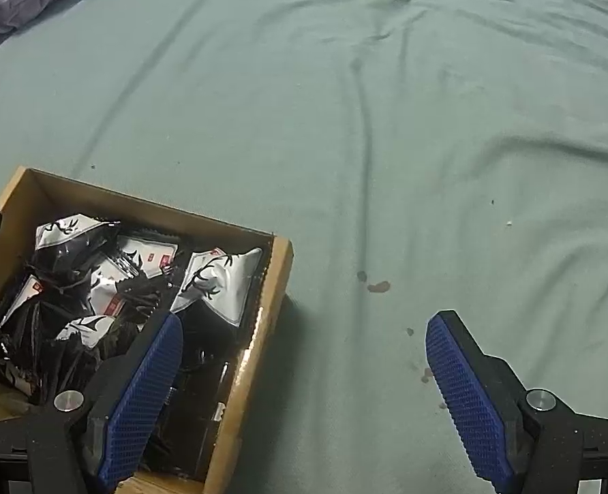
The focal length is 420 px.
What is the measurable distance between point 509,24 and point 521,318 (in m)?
0.397

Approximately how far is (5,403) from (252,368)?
0.134m

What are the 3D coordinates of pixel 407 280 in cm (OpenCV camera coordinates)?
(6.9, 2.3, 27.7)

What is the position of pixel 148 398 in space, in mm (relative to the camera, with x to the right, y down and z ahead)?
(-35, 35, 88)

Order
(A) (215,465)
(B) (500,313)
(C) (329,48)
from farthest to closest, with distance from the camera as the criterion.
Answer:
(C) (329,48) → (B) (500,313) → (A) (215,465)

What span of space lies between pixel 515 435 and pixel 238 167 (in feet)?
0.931

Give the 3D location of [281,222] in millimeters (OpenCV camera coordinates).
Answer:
(-16, -17, 296)

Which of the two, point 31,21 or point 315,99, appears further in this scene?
point 31,21

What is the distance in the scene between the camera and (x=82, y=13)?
1.463 ft

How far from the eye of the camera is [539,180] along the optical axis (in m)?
0.315

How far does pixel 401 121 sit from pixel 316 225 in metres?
0.129

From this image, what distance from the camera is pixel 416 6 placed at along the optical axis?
448 mm

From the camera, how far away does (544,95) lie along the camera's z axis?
37.1 centimetres

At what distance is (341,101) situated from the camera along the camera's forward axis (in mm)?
355

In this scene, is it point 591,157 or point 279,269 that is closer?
point 279,269

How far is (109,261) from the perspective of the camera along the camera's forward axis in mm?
232

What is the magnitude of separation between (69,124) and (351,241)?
0.923 feet

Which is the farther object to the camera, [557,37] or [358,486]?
[557,37]

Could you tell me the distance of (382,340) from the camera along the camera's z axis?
0.258m

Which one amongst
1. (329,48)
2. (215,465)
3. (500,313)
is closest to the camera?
(215,465)

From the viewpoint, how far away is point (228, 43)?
39.7 cm

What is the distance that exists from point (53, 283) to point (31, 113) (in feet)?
0.803

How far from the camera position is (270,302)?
194 mm
